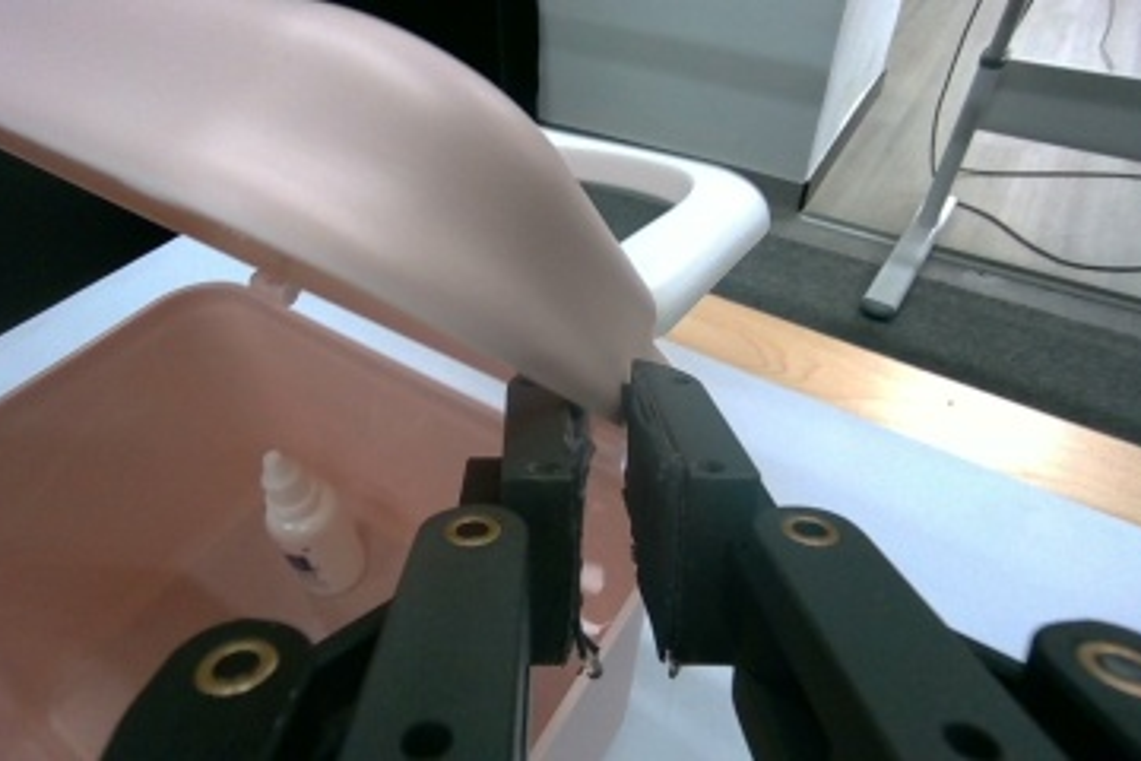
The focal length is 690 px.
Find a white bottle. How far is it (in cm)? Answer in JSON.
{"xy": [312, 527], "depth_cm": 28.6}
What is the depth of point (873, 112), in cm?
198.3
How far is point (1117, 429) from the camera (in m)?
1.162
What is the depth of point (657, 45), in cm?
158.8
